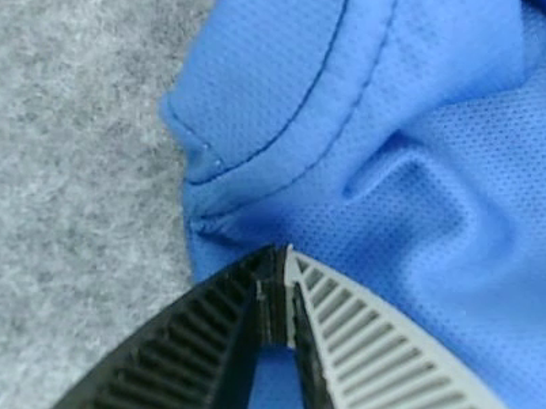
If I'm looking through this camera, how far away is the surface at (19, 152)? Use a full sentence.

In this image, the depth of the surface at (19, 152) is roughly 13.5 cm.

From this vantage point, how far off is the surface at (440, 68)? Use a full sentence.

The camera sees the surface at (440, 68) at a depth of 11.7 cm.

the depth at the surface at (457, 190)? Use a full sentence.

Relative to the camera, the surface at (457, 190) sits at a depth of 12.9 cm.

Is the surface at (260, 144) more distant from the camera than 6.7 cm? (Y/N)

Y

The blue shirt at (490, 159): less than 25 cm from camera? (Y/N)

Y

